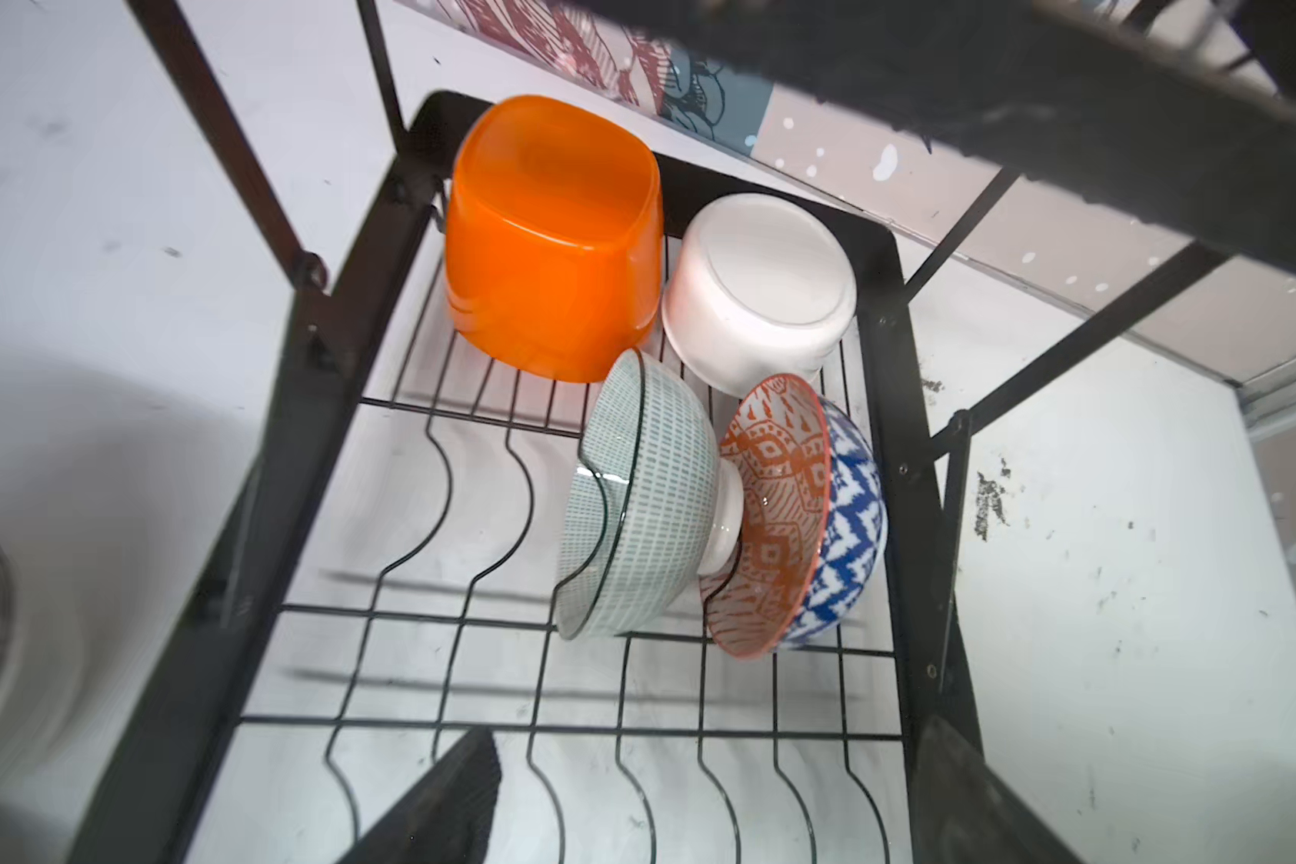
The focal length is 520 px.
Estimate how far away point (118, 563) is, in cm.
21.4
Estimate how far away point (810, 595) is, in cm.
17.9
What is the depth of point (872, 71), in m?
0.063
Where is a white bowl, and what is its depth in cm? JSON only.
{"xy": [761, 293], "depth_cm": 27.0}
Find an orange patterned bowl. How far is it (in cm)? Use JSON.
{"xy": [776, 444], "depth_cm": 23.5}
